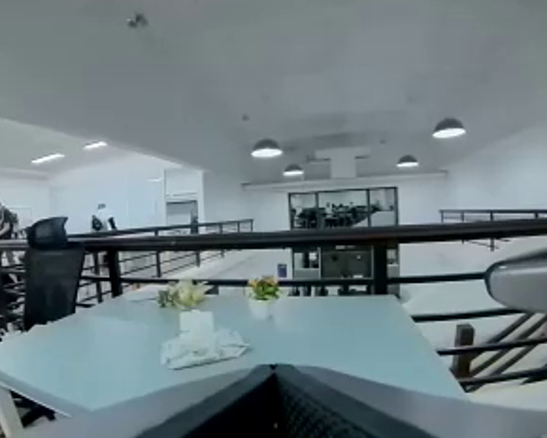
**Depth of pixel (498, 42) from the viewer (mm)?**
Around 3071 millimeters

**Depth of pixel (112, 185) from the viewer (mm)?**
Around 5277 millimeters

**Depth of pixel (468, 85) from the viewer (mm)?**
Around 4259 millimeters

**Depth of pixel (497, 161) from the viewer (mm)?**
Around 4447 millimeters

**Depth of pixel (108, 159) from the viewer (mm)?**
Around 5344 millimeters

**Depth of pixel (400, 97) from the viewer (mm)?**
Around 4842 millimeters

